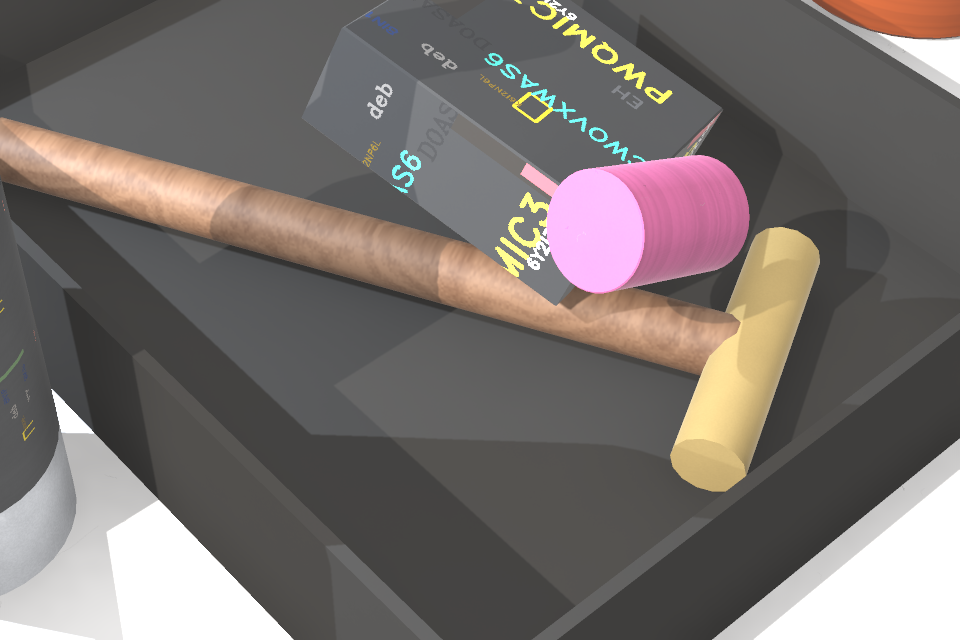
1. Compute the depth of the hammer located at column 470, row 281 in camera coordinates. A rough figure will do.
69 centimeters.
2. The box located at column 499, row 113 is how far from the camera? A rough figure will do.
66 centimeters.
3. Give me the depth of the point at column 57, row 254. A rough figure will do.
72 centimeters.
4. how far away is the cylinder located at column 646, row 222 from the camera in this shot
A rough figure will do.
59 centimeters.
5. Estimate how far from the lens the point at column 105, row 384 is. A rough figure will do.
63 centimeters.
